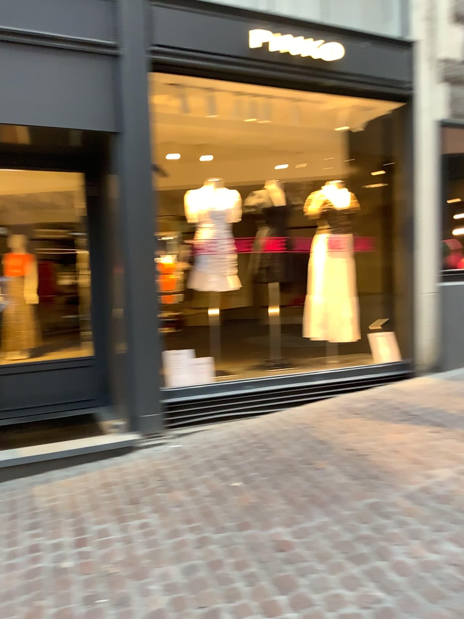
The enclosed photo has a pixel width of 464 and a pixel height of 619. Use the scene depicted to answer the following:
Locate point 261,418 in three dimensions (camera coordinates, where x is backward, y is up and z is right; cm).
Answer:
(-416, -94, 24)

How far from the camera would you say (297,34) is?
4234 mm

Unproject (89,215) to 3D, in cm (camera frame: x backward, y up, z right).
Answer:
(-481, 82, -133)

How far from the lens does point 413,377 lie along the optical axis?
15.8 ft

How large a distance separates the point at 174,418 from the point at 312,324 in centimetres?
167

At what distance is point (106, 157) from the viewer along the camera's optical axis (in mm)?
4059

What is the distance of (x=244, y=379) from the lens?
14.1ft

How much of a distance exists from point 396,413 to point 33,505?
8.48 feet

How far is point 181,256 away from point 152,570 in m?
2.61

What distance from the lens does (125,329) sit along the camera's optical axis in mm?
3854

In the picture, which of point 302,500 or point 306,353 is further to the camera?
point 306,353

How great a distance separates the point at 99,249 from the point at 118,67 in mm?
1617

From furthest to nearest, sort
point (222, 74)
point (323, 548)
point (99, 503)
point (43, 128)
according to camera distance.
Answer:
point (222, 74)
point (43, 128)
point (99, 503)
point (323, 548)

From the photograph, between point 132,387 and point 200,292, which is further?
point 200,292

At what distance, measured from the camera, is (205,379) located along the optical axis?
418 cm

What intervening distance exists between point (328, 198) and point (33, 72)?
2.71m

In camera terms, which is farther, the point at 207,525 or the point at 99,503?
the point at 99,503

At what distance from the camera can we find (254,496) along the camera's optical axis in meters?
2.86

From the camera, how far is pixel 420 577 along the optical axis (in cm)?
203

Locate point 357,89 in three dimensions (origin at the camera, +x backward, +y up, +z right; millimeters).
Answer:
(-4562, 1898, 1128)

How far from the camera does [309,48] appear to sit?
4266 mm

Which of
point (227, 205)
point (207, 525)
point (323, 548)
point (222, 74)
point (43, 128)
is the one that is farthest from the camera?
point (227, 205)

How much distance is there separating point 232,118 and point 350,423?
2.83 metres
